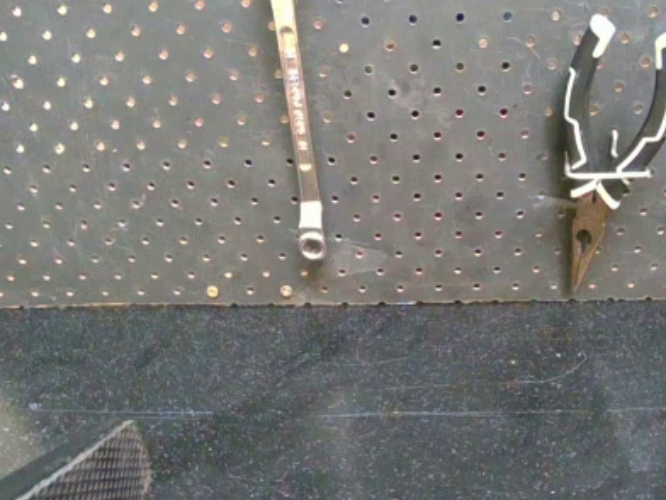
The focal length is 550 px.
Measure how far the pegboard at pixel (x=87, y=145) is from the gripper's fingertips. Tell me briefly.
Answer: About 32.2 cm from the pegboard at pixel (x=87, y=145).
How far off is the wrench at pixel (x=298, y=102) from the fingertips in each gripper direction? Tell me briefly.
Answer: That's 7.1 cm left, 0.9 cm up and 23.8 cm forward.
